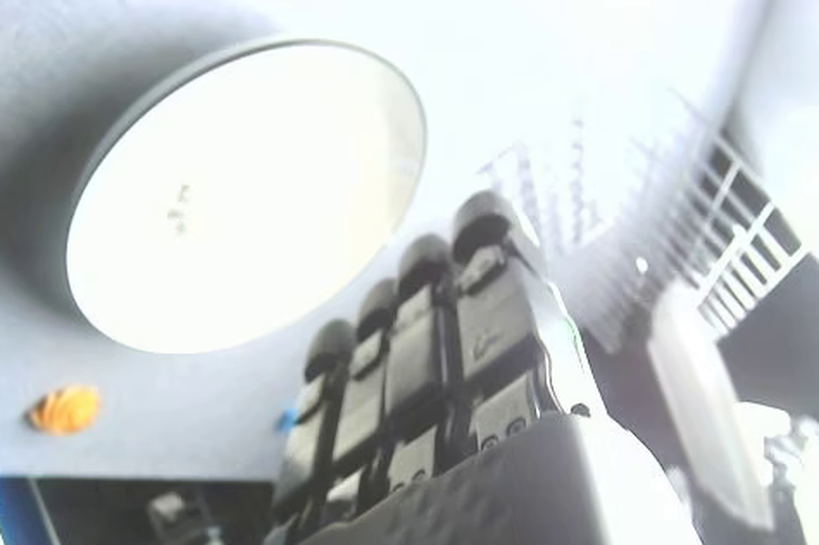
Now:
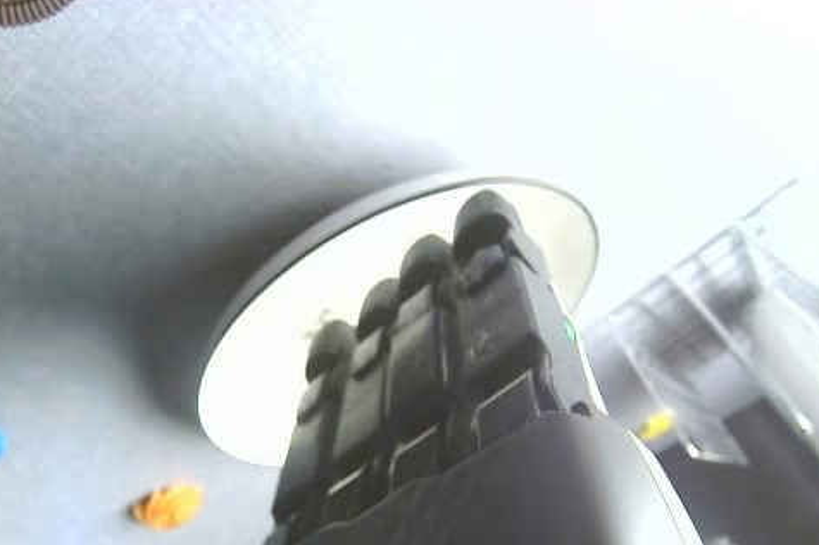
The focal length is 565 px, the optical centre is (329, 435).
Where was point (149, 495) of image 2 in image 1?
[43, 399]
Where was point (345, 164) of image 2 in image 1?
[176, 31]
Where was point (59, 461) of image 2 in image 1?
out of view
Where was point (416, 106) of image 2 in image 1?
out of view
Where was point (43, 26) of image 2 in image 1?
out of view
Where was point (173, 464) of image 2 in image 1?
[62, 362]
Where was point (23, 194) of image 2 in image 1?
out of view
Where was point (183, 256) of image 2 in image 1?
[31, 126]
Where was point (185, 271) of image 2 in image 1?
[36, 143]
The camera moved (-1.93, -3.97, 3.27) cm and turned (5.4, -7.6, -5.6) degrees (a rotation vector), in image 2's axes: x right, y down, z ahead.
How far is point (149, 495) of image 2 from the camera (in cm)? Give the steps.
In image 1: (43, 399)
Lens distortion: small
Corrected for the turn = (43, 399) rotated by (-5.4, 7.6, 5.6) degrees = (134, 430)
Parallax in y = 430 - 495 = -65 px
Pixels from centre = 430 - 435 = -5 px
Depth = (focal length * move down - pixels from centre * move ahead) / parallax = (565 * (-3.97) - (-5) * 3.27) / (-65) = (-2243.05 - (-16.35)) / (-65) = -2226.7 / (-65) = 34.3 cm
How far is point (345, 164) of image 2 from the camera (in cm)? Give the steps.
In image 1: (176, 31)
Lens distortion: small
Corrected for the turn = (176, 31) rotated by (-5.4, 7.6, 5.6) degrees = (295, 106)
Parallax in y = 106 - 164 = -58 px
Pixels from centre = 106 - 435 = -329 px
Depth = (focal length * move down - pixels from centre * move ahead) / parallax = (565 * (-3.97) - (-329) * 3.27) / (-58) = (-2243.05 - (-1075.83)) / (-58) = -1167.22 / (-58) = 20.1 cm
